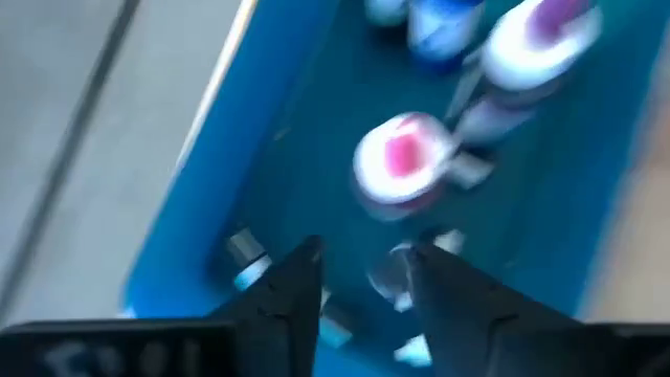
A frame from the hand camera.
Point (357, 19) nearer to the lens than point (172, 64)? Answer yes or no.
yes

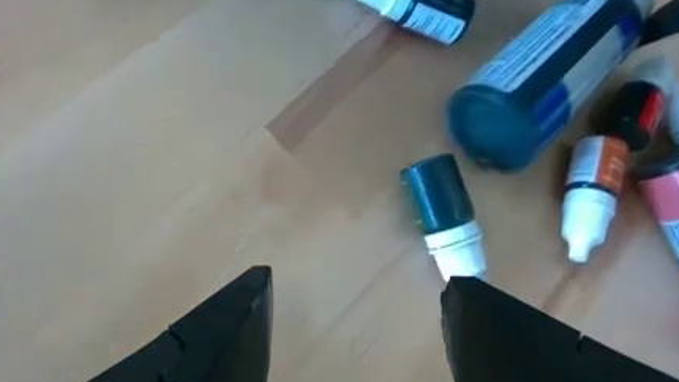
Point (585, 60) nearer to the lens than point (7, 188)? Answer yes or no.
no

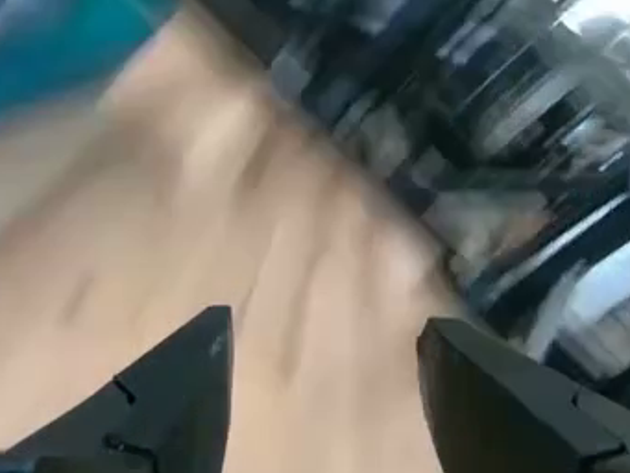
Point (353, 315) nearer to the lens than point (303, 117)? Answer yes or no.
yes

